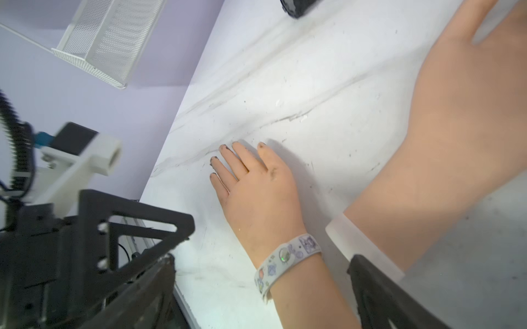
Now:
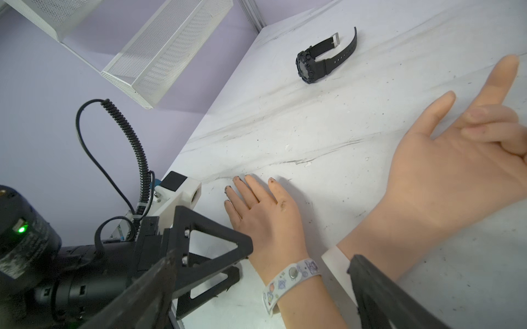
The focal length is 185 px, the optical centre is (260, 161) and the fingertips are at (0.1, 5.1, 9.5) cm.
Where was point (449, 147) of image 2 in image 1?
[504, 49]
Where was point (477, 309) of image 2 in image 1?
out of view
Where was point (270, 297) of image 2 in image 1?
[260, 285]
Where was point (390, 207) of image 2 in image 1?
[415, 152]
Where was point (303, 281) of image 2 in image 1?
[297, 264]
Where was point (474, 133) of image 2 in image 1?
out of view
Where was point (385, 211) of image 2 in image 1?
[408, 159]
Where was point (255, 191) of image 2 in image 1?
[244, 160]
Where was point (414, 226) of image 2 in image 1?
[455, 172]
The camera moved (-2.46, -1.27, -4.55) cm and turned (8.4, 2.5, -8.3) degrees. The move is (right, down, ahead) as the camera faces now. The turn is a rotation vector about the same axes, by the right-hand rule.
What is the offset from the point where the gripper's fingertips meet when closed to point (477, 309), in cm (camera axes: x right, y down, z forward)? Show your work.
Same point in image 1: out of view, so can't triangulate
Depth by eye ~ 13.6 cm
Right of the camera ~ 16.0 cm
Down from the camera ~ 10.2 cm
Offset = (right, down, depth) - fingertips = (16.0, 10.2, 13.6) - (0.1, 5.1, 9.5) = (15.9, 5.1, 4.1) cm
Is that point where the fingertips would close? no
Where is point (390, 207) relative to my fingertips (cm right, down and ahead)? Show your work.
Same point in image 1: (415, 152)
Lens distortion: small
Corrected for the turn = (415, 152) rotated by (-8.4, -2.5, 8.3) degrees = (401, 200)
Disparity in x = 401 - 390 = 11 px
Pixels from centre = 401 - 260 = 141 px
Depth = (focal length * move right - pixels from centre * move ahead) / disparity = (185 * (-2.46) - 141 * (-4.55)) / 11 = (-455.1 - (-641.55)) / 11 = 186.45 / 11 = 16.9 cm
Right of the camera ~ 11.9 cm
Down from the camera ~ 4.0 cm
Offset = (right, down, depth) - fingertips = (11.9, 4.0, 16.9) - (0.1, 5.1, 9.5) = (11.8, -1.1, 7.4) cm
Is that point where the fingertips would close? no
